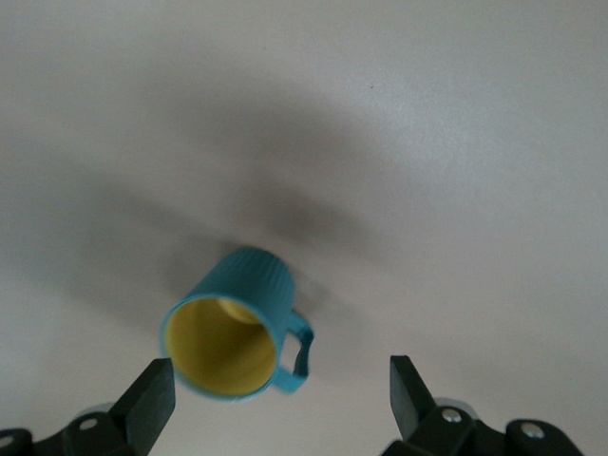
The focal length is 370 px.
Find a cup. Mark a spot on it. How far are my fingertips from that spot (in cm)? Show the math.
Where the fingertips would meet: pixel (282, 363), depth ≈ 16.4 cm
Cup: pixel (231, 330), depth ≈ 31.8 cm
Forward = object depth - fingertip depth = 31.8 - 16.4 = 15.4 cm
Right of the fingertips ≈ -5.4 cm
Down from the fingertips ≈ 2.7 cm
Distance = √(forward² + right² + down²) = √(15.4² + (-5.4)² + 2.7²) = 16.5 cm
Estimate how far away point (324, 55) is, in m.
0.271
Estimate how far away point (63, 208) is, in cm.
33.0
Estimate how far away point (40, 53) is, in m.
0.294
